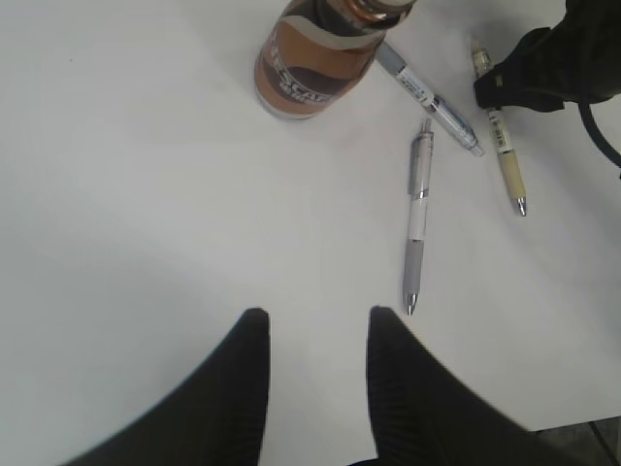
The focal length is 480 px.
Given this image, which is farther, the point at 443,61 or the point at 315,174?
the point at 443,61

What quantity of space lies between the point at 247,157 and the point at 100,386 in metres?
0.169

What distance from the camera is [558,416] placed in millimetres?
402

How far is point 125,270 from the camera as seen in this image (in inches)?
11.67

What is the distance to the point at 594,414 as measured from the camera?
415 mm

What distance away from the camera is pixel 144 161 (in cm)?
30.4

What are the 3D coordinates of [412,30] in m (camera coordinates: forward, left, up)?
(0.377, -0.080, 0.146)

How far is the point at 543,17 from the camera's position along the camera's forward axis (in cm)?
42.2

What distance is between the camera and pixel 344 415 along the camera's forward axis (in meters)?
0.340

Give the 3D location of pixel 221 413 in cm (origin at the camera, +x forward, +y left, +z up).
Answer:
(7.4, 1.4, -3.0)

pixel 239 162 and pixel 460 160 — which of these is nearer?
pixel 239 162

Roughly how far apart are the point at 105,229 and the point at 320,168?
149 mm

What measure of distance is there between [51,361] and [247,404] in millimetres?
241

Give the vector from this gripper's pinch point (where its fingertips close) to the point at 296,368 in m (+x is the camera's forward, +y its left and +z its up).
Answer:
(0.209, 0.012, -0.072)

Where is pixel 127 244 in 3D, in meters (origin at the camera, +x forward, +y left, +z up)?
(0.298, 0.114, -0.017)

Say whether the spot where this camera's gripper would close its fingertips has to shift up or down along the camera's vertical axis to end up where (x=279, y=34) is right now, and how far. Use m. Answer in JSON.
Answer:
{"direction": "up", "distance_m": 0.131}

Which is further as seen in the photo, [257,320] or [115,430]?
[115,430]

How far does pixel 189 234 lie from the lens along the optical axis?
311 mm

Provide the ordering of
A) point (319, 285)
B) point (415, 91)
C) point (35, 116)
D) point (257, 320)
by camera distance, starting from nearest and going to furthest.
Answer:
point (257, 320), point (35, 116), point (319, 285), point (415, 91)

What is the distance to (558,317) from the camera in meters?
0.408

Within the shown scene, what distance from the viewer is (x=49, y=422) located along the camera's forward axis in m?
0.278

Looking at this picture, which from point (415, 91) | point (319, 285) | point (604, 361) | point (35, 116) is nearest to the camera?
point (35, 116)

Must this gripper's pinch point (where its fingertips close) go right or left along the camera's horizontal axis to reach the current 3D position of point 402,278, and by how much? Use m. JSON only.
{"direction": "right", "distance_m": 0.067}

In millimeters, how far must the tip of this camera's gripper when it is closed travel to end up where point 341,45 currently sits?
161

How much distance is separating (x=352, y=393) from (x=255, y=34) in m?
0.263

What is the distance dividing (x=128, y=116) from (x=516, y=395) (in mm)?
360

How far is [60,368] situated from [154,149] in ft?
0.466
